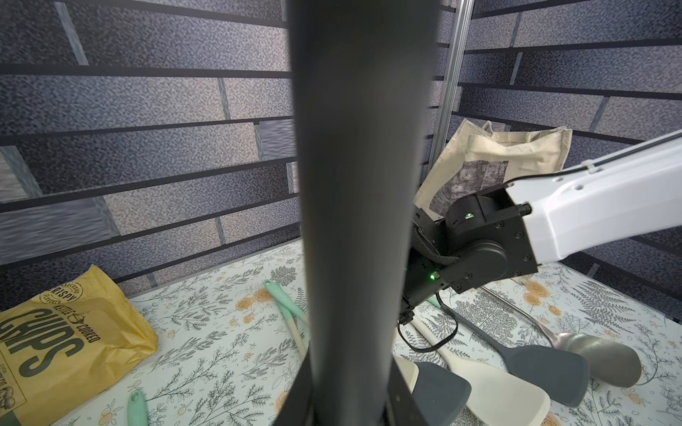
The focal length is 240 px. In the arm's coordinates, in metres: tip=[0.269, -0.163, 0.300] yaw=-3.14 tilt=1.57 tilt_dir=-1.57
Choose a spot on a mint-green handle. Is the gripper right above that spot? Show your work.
Mint-green handle: pixel (136, 401)
Going straight down, the gripper lands: below the picture
Gap right in the picture ≈ -0.280 m
Gap up in the picture ≈ 0.114 m
Picture right, in the arm's axes = (cos(yaw), sin(yaw)) = (cos(-3.14), sin(-3.14)) = (-1.000, -0.002)
Picture up, in the arm's axes = (-sin(yaw), cos(yaw)) = (0.002, -1.000)
Move = gap right × picture right + gap up × picture up = -0.280 × (-1.000, -0.002) + 0.114 × (0.002, -1.000) = (0.280, -0.113) m
Target = tip + move = (0.269, -0.163) + (0.280, -0.113) = (0.549, -0.276) m
Distance to move = √(0.280² + (-0.113)²) = 0.302 m
Lined up (within 0.02 m)? 0.302 ≥ 0.02, so no
